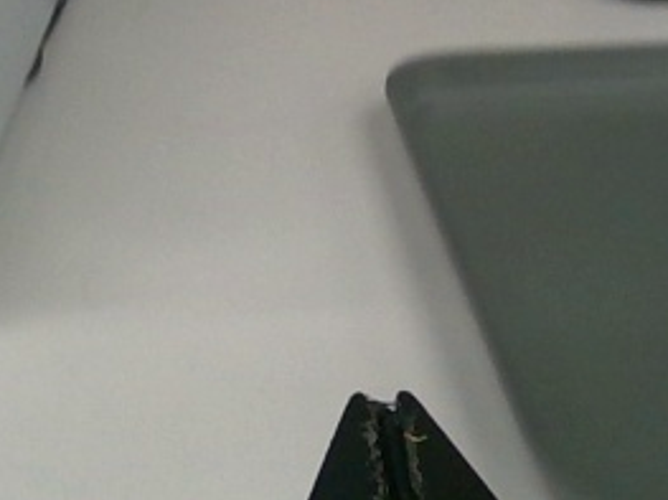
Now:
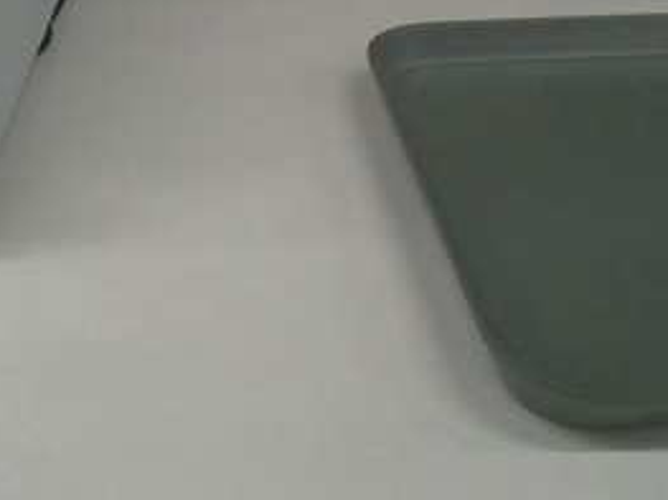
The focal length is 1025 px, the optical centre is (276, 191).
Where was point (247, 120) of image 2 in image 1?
[253, 161]
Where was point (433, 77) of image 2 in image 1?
[456, 111]
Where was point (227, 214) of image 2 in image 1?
[231, 275]
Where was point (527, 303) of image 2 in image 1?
[570, 388]
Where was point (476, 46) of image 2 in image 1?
[502, 77]
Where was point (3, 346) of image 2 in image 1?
out of view
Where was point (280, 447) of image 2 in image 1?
out of view
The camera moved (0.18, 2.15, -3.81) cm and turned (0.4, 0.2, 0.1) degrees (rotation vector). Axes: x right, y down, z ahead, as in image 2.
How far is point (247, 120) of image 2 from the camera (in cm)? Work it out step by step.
In image 1: (253, 161)
Lens distortion: small
With the camera's turn undone = (253, 161) rotated by (-0.4, -0.2, -0.1) degrees = (249, 168)
Disparity in y = 168 - 120 = 48 px
Pixels from centre = 168 - 191 = -23 px
Depth = (focal length · move down - pixels from centre · move ahead) / disparity = (1025 · 2.15 - (-23) · (-3.81)) / 48 = (2203.75 - 87.63) / 48 = 2116.12 / 48 = 44.1 cm
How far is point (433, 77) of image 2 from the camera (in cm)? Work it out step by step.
In image 1: (456, 111)
Lens distortion: small
With the camera's turn undone = (456, 111) rotated by (-0.4, -0.2, -0.1) degrees = (452, 118)
Disparity in y = 118 - 77 = 41 px
Pixels from centre = 118 - 191 = -73 px
Depth = (focal length · move down - pixels from centre · move ahead) / disparity = (1025 · 2.15 - (-73) · (-3.81)) / 41 = (2203.75 - 278.13) / 41 = 1925.62 / 41 = 47.0 cm
